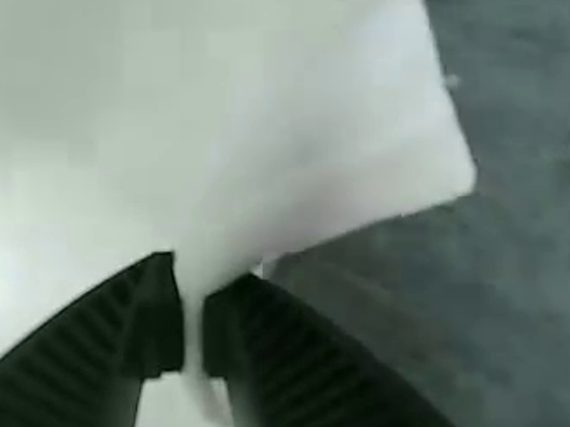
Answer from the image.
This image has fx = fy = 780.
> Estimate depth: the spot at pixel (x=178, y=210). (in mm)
about 149 millimetres
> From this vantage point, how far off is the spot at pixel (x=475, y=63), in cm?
about 14.7 centimetres
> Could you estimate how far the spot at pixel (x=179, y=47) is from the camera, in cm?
about 13.8 centimetres
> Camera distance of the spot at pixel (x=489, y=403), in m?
about 0.174 metres
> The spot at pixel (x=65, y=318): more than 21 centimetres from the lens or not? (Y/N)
N
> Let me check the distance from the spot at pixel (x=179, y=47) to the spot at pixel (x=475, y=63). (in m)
about 0.055 metres
